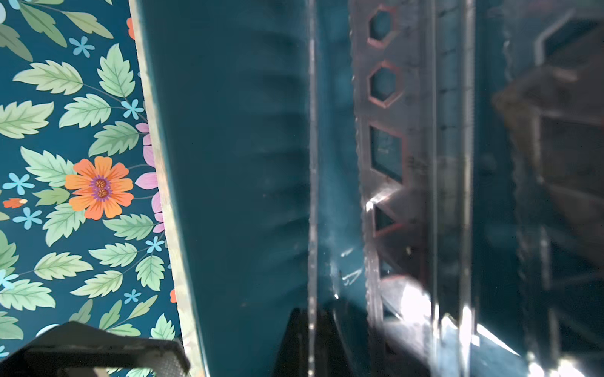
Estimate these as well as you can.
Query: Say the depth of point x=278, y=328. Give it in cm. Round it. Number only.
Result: 11
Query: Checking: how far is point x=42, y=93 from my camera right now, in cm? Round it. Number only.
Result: 39
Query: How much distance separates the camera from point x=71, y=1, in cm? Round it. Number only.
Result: 39
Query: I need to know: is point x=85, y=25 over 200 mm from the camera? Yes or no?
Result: Yes
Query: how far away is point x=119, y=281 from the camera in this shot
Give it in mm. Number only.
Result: 510
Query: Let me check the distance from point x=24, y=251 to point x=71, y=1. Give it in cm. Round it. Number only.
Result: 37
